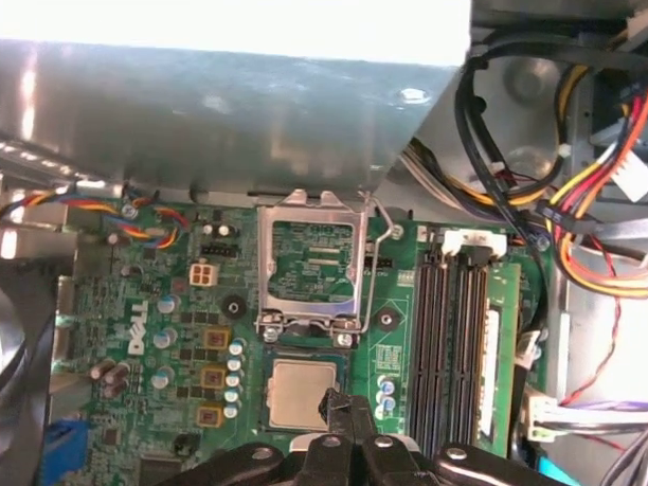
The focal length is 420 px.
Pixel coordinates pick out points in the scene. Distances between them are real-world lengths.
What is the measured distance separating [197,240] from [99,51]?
0.142 metres

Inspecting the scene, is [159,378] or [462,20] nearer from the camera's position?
[462,20]

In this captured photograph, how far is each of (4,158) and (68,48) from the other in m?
0.124

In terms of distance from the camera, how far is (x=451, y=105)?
22.5 cm

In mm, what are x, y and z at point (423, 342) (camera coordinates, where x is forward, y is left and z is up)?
(201, -48, -48)

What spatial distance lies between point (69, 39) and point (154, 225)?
0.148 meters

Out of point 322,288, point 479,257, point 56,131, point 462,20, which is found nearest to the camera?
point 462,20

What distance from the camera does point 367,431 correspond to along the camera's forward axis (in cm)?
12.4

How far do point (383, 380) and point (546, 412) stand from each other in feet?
0.237

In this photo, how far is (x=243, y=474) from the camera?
0.302 ft

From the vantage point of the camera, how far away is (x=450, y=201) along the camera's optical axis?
0.684 feet

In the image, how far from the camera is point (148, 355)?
20.7cm

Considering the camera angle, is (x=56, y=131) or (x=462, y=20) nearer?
(x=462, y=20)

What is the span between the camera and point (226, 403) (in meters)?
0.202

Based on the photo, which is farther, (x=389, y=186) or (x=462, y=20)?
(x=389, y=186)

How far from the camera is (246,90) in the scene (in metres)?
0.086

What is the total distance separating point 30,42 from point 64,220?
12.9cm

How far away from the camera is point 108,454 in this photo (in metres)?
0.204

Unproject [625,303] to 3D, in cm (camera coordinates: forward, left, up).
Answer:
(21.3, -15.6, -3.1)

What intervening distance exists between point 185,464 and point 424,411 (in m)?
0.119

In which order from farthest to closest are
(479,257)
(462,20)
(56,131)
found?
(479,257)
(56,131)
(462,20)

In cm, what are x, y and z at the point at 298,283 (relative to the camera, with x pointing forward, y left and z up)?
(20.9, 1.3, -2.0)

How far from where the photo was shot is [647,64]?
161 millimetres
